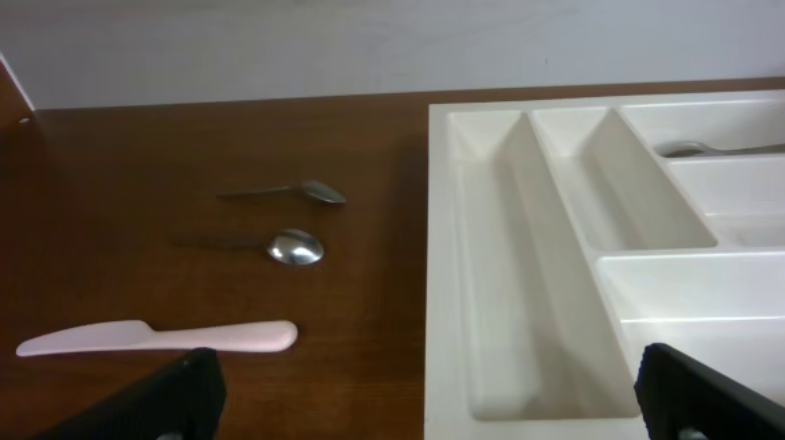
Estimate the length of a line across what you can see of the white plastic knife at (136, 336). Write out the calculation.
Real size ≈ 17.5 cm
Opposite edges: (31, 338), (296, 334)
Apparent size = √((296 - 31)² + (338 - 334)²) = 265 px
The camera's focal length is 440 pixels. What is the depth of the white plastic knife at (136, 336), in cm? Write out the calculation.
Distance from the camera = focal length × real size / apparent size = 440 × 17.5 / 265 = 29.1 cm
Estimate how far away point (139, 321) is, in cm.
28.9
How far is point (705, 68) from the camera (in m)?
0.557
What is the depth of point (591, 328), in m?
0.231
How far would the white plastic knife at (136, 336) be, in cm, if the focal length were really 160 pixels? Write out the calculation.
Distance from the camera = focal length × real size / apparent size = 160 × 17.5 / 265 = 10.6 cm
